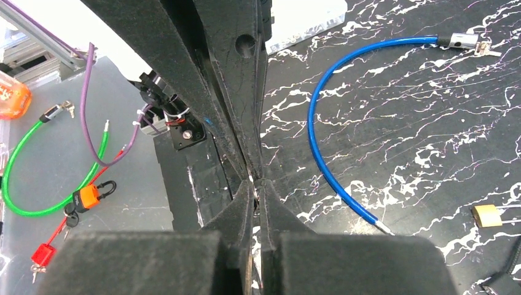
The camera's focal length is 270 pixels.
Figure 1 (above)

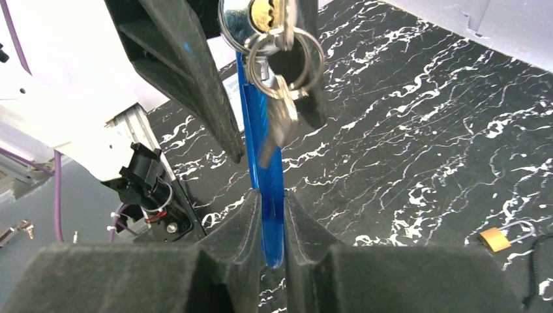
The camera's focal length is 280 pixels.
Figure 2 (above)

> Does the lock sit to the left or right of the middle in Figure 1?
left
